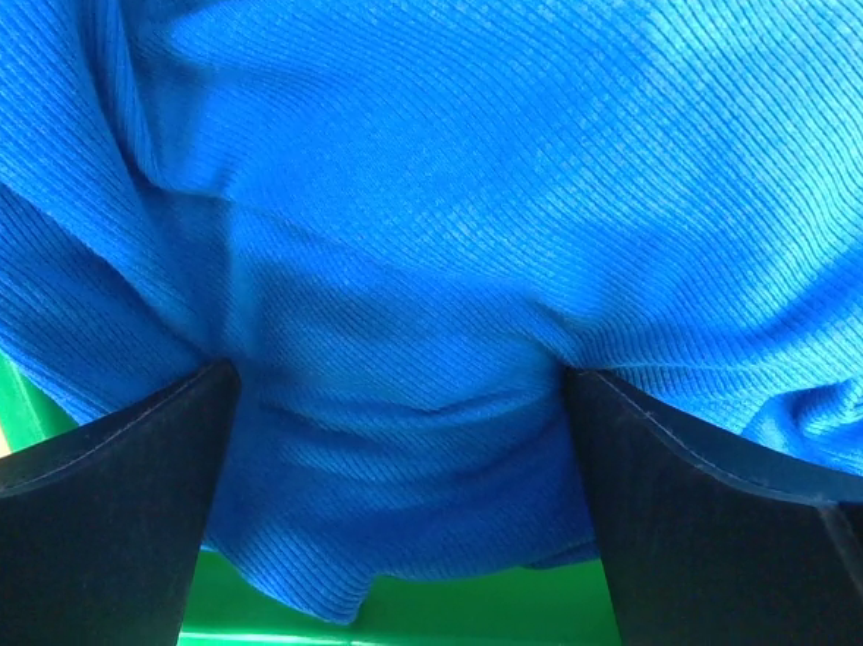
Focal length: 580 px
Operator: Does the end effector need a leftward or rightward shift to align with the green tray at column 532, row 608? Tell me briefly.
Robot: Measured against the claw, the green tray at column 532, row 608 lies right.
